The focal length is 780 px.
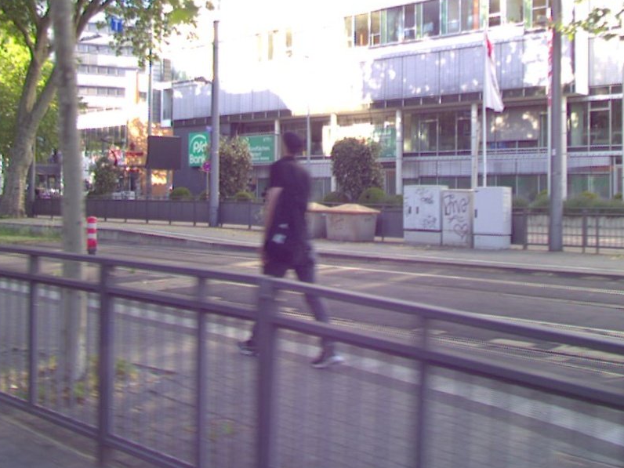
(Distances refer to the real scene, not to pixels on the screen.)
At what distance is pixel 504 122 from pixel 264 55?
763 inches

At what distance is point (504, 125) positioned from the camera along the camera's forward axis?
148 feet

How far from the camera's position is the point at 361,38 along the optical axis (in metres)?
52.8

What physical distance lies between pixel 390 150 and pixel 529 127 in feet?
30.8

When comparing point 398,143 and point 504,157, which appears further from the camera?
point 398,143

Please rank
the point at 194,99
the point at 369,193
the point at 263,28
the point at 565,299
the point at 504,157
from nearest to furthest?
the point at 565,299, the point at 369,193, the point at 504,157, the point at 263,28, the point at 194,99

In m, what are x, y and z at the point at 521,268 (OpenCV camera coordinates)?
(3.74, 0.59, 13.92)

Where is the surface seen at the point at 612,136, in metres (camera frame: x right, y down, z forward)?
(15.97, -5.02, 40.96)

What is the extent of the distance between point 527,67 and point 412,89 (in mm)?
7712

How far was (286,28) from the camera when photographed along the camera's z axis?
5441 centimetres

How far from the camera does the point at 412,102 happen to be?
156 feet

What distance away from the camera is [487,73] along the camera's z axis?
119 feet

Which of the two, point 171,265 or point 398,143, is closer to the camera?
point 171,265

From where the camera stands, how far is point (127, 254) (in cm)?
1828

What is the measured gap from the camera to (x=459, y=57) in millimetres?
44947

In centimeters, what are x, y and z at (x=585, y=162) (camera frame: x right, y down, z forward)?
(1476, -376, 4177)

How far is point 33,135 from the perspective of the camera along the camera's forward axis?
2998 centimetres

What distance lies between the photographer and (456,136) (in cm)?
4744

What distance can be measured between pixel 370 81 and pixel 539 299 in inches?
1584

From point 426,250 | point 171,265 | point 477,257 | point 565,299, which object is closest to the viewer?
point 565,299

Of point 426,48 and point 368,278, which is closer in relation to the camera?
point 368,278

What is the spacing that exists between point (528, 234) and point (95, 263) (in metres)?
9.64

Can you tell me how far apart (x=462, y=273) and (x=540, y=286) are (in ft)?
6.16
